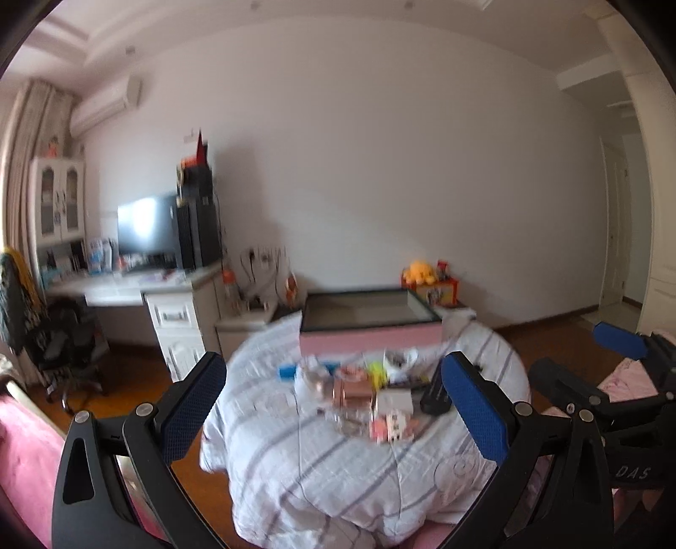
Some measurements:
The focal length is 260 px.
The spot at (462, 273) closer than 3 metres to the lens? yes
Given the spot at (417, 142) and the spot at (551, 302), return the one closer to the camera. The closer one is the spot at (417, 142).
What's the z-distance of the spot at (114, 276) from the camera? It's about 1.31 metres away.
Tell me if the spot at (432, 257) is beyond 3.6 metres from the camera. no
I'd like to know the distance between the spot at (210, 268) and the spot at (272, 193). I get 0.59 metres.
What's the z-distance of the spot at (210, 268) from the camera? Estimated at 1.31 metres.
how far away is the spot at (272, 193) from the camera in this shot I'd say 1.51 metres.
